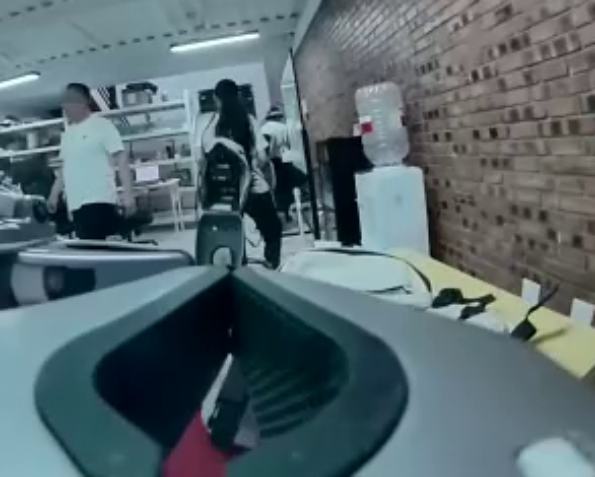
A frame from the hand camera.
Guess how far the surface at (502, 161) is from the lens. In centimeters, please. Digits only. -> 114.6
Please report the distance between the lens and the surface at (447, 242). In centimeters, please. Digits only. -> 170.3
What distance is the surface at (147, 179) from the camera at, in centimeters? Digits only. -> 383.8
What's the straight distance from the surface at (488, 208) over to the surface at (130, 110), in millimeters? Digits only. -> 4355
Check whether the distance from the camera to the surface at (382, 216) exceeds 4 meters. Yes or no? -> no
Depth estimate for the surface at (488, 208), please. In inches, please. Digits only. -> 51.9
